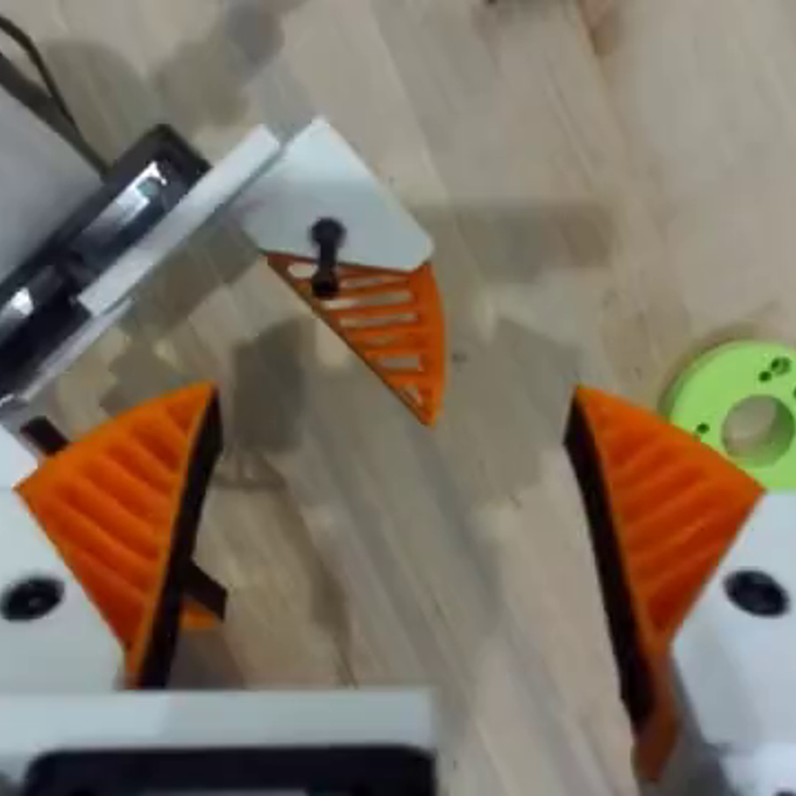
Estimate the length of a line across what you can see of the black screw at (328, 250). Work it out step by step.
Real size: about 2.3 cm
Opposite edges: (328, 217), (328, 297)
Size in pixels = 297 - 217 = 80 px
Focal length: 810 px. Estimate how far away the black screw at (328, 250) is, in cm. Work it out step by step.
Depth = focal length * real size / size in pixels = 810 * 2.3 / 80 = 23.3 cm
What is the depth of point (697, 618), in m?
0.114
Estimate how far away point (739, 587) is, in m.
0.122
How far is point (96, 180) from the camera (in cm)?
22.3
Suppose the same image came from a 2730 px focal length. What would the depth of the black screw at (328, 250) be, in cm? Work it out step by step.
Depth = focal length * real size / size in pixels = 2730 * 2.3 / 80 = 78.5 cm
